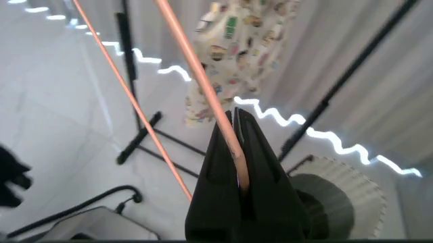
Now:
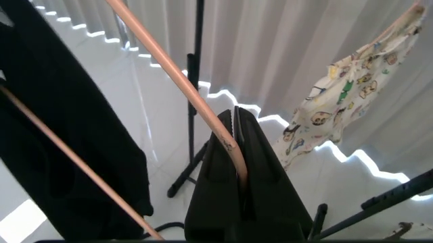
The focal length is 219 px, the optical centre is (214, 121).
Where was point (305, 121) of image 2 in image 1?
[205, 57]
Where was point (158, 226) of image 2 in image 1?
[105, 191]
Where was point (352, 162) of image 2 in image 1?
[290, 125]
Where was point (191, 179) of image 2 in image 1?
[141, 147]
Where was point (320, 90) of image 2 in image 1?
[207, 22]
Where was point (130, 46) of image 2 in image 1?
[77, 23]
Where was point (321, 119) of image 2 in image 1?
[217, 53]
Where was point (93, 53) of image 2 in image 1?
[35, 30]
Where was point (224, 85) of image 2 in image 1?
[174, 61]
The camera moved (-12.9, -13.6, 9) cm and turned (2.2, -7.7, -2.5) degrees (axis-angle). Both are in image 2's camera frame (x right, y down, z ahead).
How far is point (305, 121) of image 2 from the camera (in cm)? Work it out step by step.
Same point in image 1: (205, 57)
Lens distortion: small
With the camera's turn undone = (205, 57) rotated by (-2.2, 7.7, 2.5) degrees = (237, 66)
Shift in x = 237 − 305 = -68 px
Pixels from centre = 237 − 214 = 23 px
Depth = (focal length × move right − pixels from centre × move ahead) / shift = (219 × (-12.9) − 23 × 9) / (-68) = (-2825.1 − 207) / (-68) = -3032.1 / (-68) = 44.6 cm
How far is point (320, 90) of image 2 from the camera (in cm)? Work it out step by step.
Same point in image 1: (207, 22)
Lens distortion: small
With the camera's turn undone = (207, 22) rotated by (-2.2, 7.7, 2.5) degrees = (240, 32)
Shift in x = 240 − 320 = -80 px
Pixels from centre = 240 − 214 = 26 px
Depth = (focal length × move right − pixels from centre × move ahead) / shift = (219 × (-12.9) − 26 × 9) / (-80) = (-2825.1 − 234) / (-80) = -3059.1 / (-80) = 38.2 cm
